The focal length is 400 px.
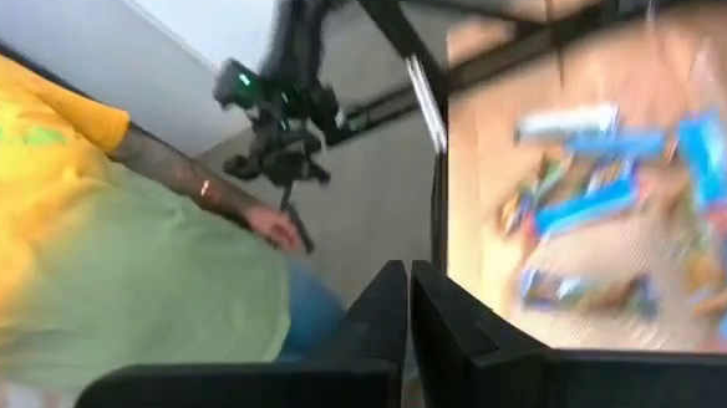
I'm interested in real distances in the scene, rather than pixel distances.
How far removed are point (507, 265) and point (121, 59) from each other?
300.6cm

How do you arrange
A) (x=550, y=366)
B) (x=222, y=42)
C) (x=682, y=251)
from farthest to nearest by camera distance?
(x=222, y=42) > (x=682, y=251) > (x=550, y=366)

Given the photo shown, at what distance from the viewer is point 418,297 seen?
3.32 inches

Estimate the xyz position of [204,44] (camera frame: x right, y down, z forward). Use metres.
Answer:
(-1.043, -1.053, 2.657)

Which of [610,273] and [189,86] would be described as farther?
[189,86]

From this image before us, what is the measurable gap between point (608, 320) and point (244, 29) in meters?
2.735

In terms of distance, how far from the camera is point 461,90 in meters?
0.737

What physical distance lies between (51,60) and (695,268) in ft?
11.293

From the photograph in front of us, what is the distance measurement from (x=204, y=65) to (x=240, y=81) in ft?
7.716

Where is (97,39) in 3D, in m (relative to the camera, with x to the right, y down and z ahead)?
(-1.694, -1.052, 2.576)

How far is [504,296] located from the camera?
500 mm

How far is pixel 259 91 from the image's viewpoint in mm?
728

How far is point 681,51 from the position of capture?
505 millimetres

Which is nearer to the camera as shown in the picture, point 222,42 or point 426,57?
point 426,57

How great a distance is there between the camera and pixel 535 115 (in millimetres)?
608

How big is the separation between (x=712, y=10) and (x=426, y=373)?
2.199 ft

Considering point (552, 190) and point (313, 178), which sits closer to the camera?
point (552, 190)

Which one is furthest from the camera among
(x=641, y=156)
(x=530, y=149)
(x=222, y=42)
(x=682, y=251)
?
(x=222, y=42)

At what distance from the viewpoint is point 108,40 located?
258.8 centimetres

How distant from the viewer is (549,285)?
0.466 m

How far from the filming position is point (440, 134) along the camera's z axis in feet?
2.267

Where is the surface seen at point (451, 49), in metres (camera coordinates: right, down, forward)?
(0.178, -0.313, 0.808)

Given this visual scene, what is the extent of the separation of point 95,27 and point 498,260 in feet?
9.713
